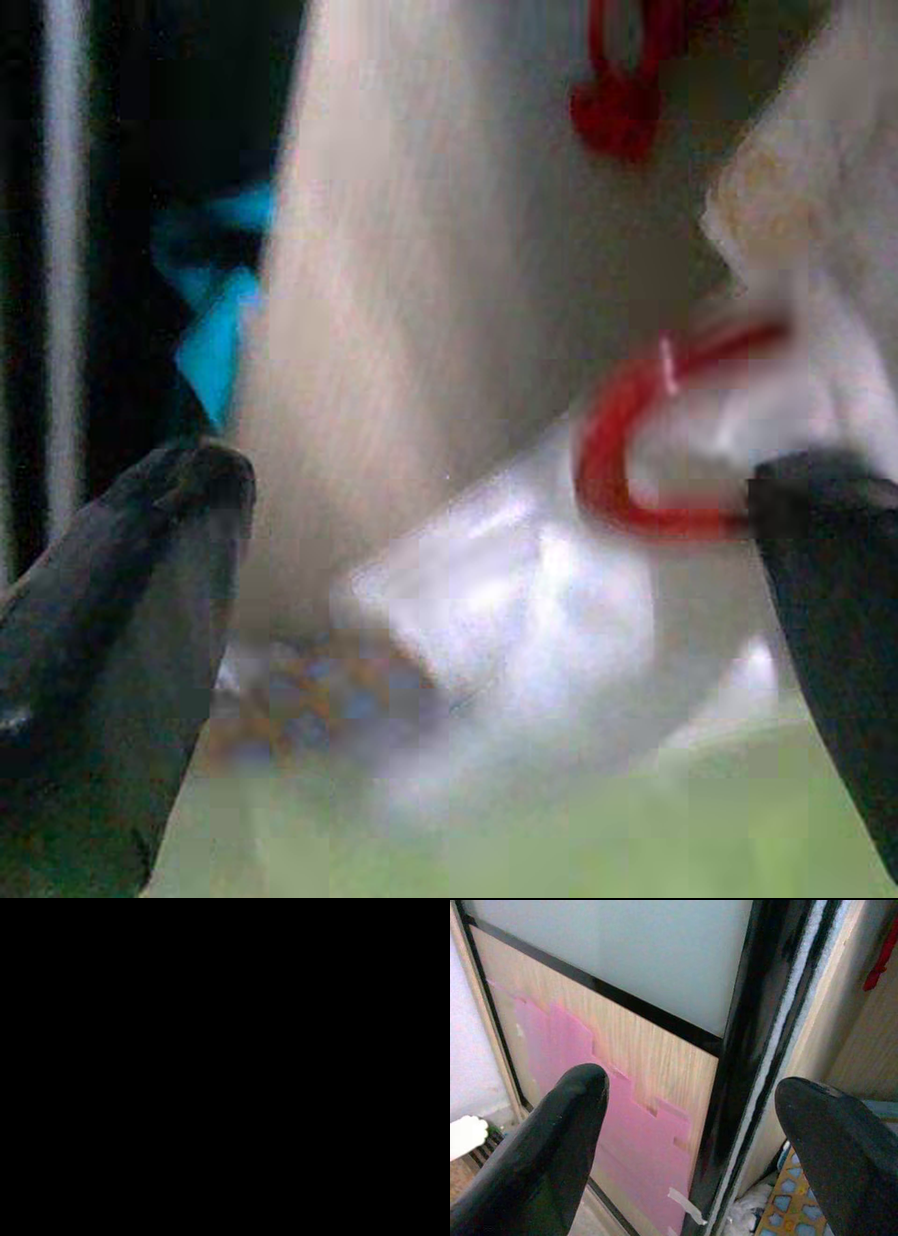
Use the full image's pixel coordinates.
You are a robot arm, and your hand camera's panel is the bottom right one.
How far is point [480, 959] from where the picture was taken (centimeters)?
70.8 cm.
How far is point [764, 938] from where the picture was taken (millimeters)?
202 mm.
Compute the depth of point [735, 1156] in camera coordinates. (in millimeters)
333 mm.
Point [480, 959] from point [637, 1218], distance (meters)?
0.727 m.
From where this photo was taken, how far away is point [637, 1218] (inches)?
24.8 in.
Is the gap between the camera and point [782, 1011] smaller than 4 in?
No.
